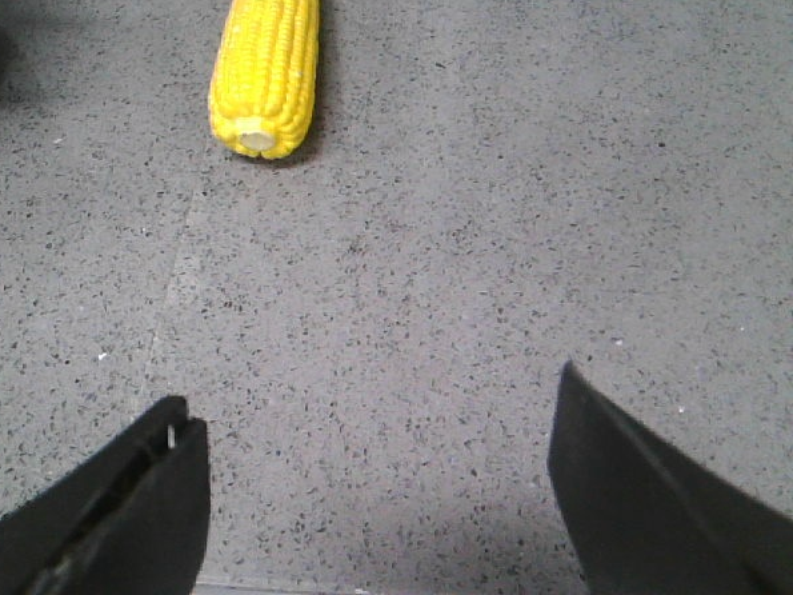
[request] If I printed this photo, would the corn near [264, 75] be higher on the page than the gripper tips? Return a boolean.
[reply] True.
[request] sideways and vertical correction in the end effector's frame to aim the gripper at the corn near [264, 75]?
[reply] Left: 0.051 m / up: 0.043 m.
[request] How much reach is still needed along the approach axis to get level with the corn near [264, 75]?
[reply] Approx. 0.224 m.
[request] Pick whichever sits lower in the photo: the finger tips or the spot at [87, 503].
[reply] The spot at [87, 503].
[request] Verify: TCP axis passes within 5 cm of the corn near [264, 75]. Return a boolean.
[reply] False
